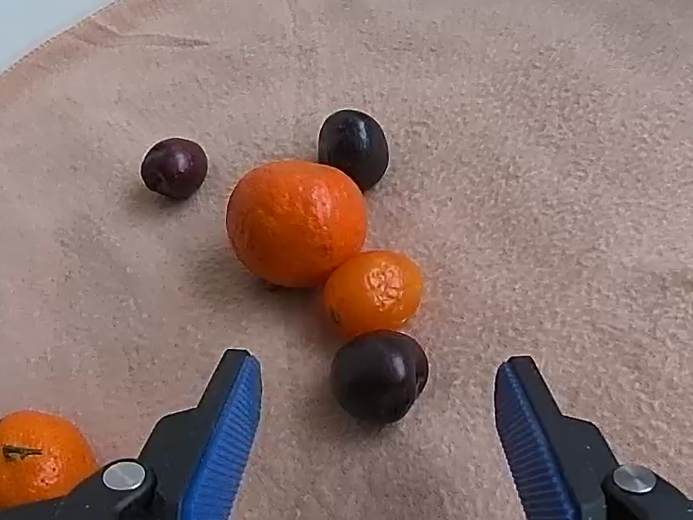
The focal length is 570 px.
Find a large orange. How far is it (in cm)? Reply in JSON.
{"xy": [299, 220], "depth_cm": 15.3}
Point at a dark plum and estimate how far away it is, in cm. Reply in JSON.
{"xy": [350, 140], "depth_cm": 18.2}
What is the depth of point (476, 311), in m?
0.158
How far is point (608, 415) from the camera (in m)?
0.132
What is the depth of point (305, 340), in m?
0.158
